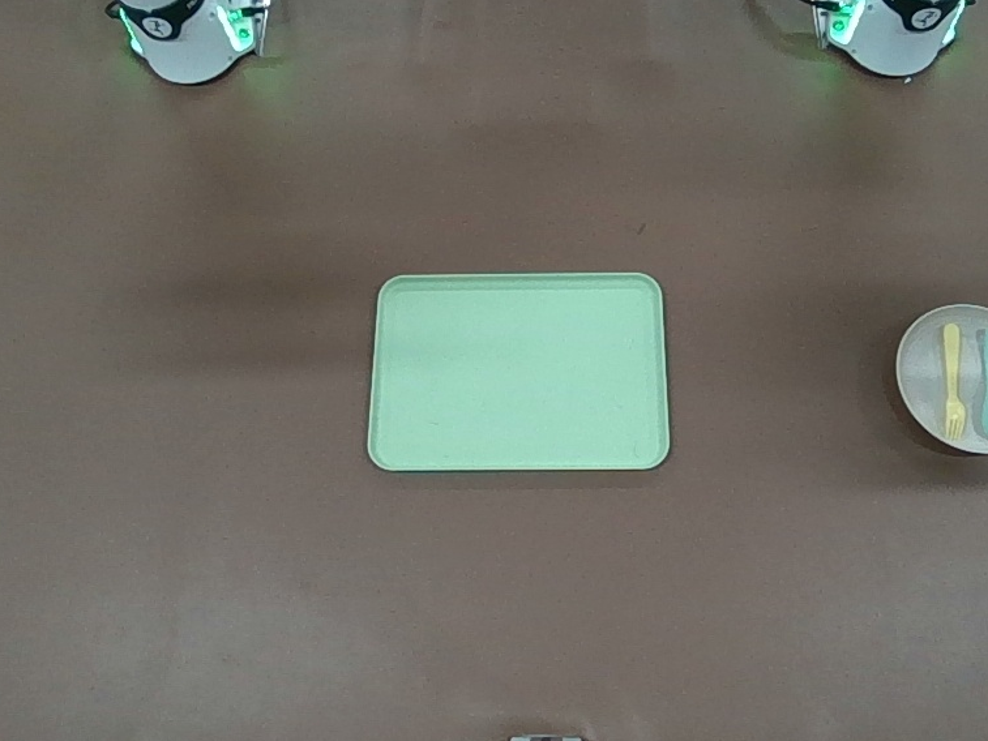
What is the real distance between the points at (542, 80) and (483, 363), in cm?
45.3
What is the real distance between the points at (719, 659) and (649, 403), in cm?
31.7
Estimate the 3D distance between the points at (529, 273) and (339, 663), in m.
0.548
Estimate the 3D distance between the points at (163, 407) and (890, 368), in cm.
94.9
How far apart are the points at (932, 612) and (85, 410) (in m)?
1.090
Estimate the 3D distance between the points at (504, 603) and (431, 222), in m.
0.528
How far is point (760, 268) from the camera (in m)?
1.182
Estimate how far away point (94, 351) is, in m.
1.158
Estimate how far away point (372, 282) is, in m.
1.184
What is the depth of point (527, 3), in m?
1.337
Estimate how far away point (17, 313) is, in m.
1.175
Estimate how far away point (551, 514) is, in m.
1.065
